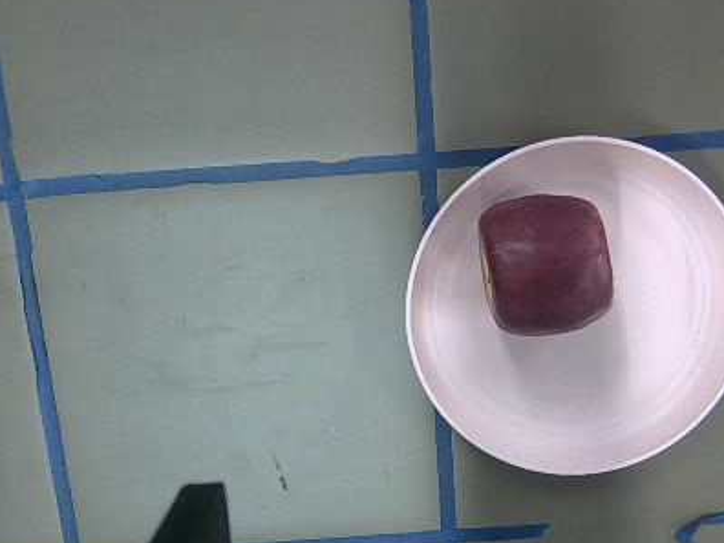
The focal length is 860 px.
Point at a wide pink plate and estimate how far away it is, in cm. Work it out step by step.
Position in the image: (681, 351)
Edge pixels: (579, 138), (579, 476)
Size in the image = 476 - 138 = 338 px
Physical size ≈ 19.6 cm
Depth = focal length × physical size / size in the image = 860 × 19.6 / 338 = 49.9 cm
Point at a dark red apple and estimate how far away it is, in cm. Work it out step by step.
Position in the image: (549, 262)
Edge pixels: (535, 193), (556, 332)
Size in the image = √((556 - 535)² + (332 - 193)²) = 141 px
Physical size ≈ 7.3 cm
Depth = focal length × physical size / size in the image = 860 × 7.3 / 141 = 44.5 cm
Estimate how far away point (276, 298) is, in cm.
50.7
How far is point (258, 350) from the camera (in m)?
0.514
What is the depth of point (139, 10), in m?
0.469
